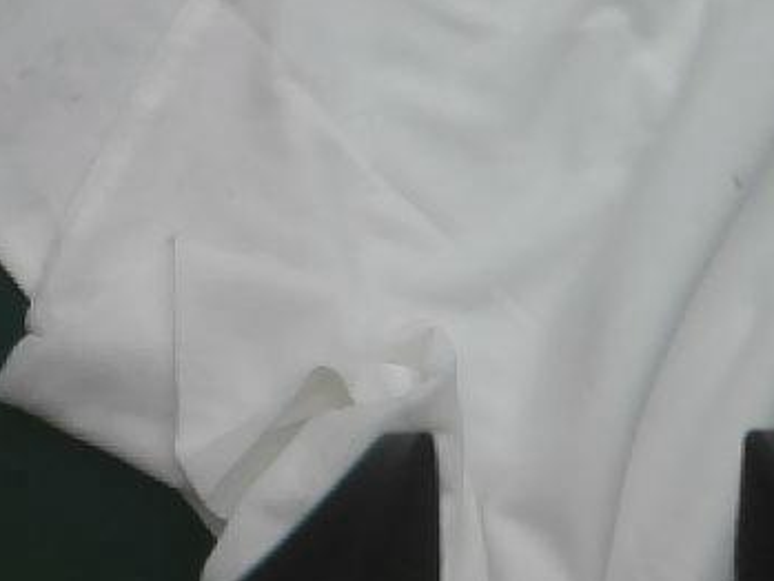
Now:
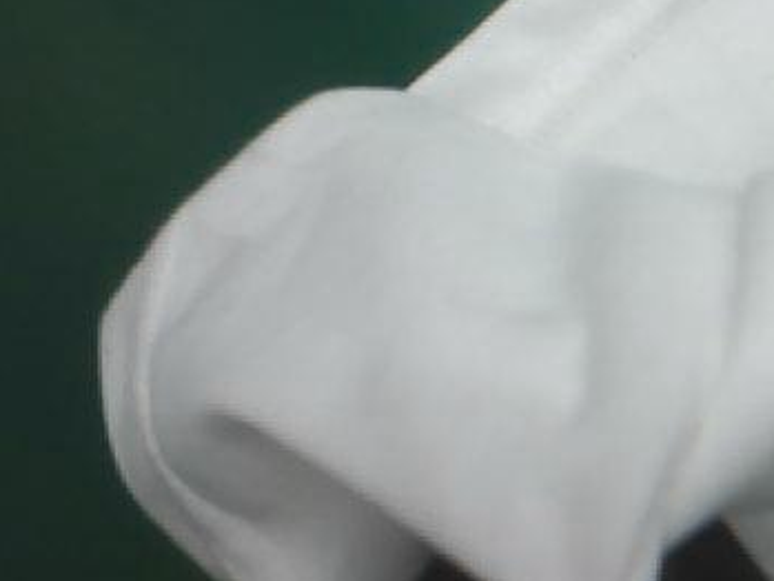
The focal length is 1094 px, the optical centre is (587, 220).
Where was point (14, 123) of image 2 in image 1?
out of view
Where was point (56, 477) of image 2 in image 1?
out of view
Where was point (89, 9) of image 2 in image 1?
out of view
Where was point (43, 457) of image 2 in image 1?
out of view
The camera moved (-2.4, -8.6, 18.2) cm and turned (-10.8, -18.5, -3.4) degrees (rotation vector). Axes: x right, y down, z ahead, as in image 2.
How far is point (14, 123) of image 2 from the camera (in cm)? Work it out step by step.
Same point in image 1: out of view, so can't triangulate
Estimated depth ~ 20.9 cm
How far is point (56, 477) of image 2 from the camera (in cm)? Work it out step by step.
Same point in image 1: out of view, so can't triangulate
Estimated depth ~ 20.4 cm
